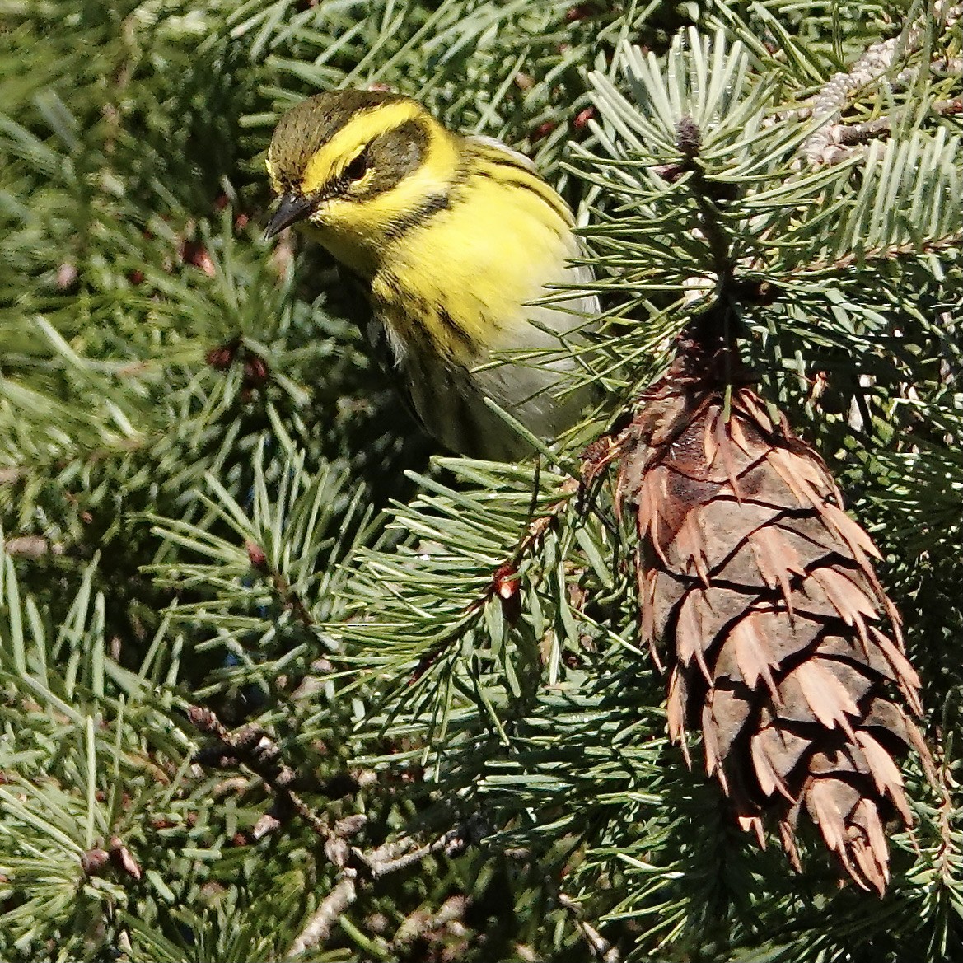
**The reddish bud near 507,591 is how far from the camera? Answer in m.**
0.222

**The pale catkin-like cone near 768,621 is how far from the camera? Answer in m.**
0.209

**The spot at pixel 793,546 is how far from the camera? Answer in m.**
0.209

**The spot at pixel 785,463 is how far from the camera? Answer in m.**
0.211

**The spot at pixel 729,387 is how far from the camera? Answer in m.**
0.210

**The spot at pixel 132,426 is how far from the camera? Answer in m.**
0.282

